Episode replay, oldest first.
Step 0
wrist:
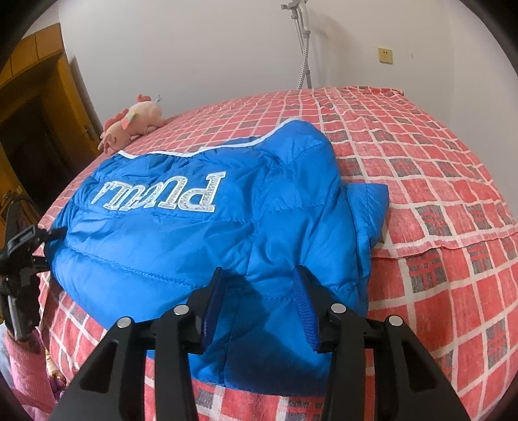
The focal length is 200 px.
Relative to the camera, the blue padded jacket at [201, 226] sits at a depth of 6 inches.
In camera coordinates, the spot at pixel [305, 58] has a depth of 27 inches.
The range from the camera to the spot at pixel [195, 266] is 5 inches.
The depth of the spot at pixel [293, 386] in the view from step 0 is 3 inches.
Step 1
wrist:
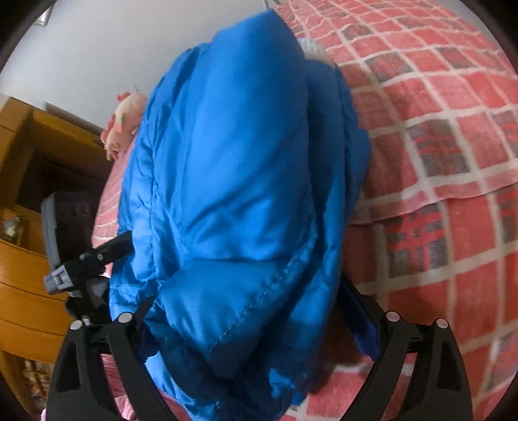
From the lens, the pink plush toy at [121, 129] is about 24 inches away.
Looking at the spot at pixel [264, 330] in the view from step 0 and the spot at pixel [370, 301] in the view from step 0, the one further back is the spot at pixel [370, 301] in the view from step 0.
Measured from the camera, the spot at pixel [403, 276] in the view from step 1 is 3 inches away.
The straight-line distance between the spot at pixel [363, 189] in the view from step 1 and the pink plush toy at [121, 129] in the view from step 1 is 35 inches.
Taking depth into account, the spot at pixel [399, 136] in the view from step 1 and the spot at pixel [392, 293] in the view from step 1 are 4 inches apart.
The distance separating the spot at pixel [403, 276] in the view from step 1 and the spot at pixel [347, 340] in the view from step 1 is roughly 2 inches.
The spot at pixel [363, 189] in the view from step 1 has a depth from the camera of 4 inches.
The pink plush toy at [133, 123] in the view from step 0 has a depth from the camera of 25 inches.
